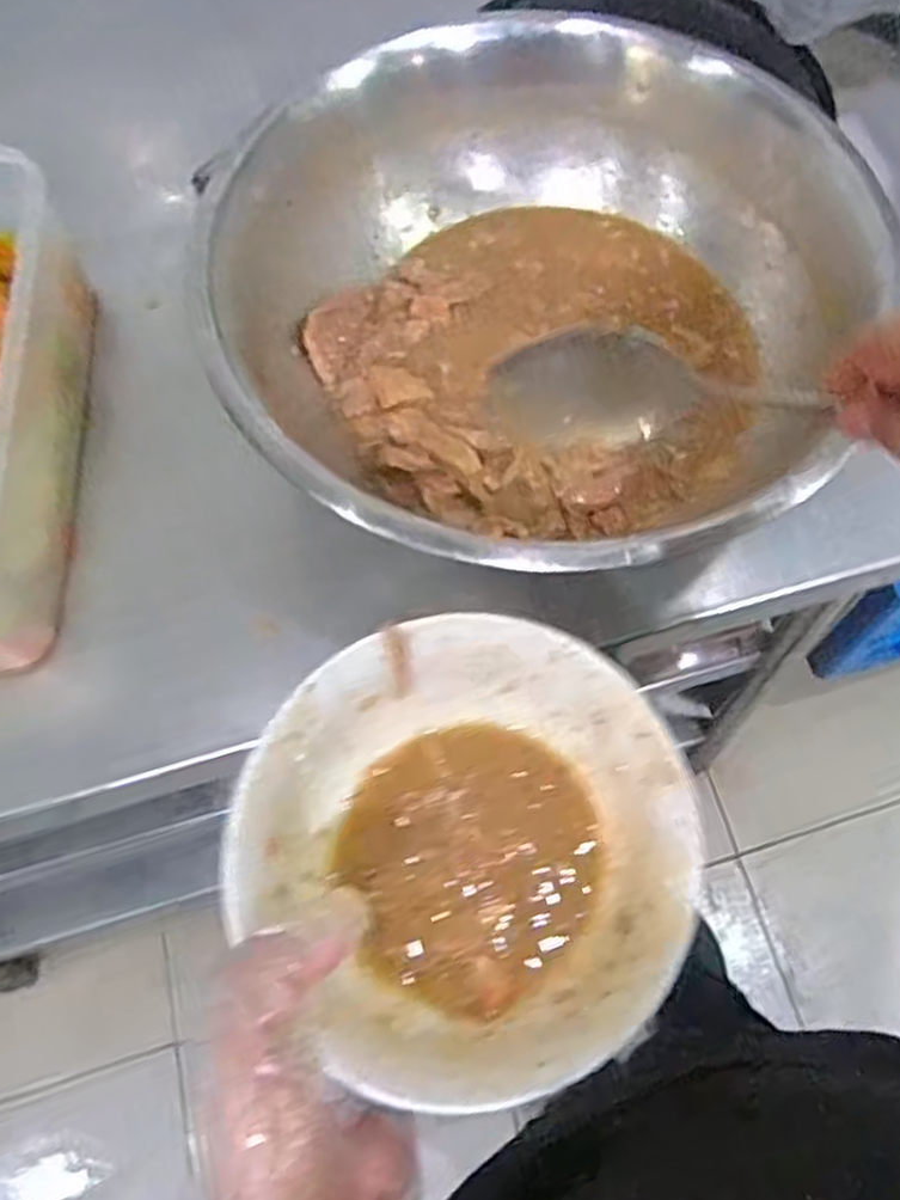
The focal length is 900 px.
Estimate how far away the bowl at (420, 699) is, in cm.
34.8
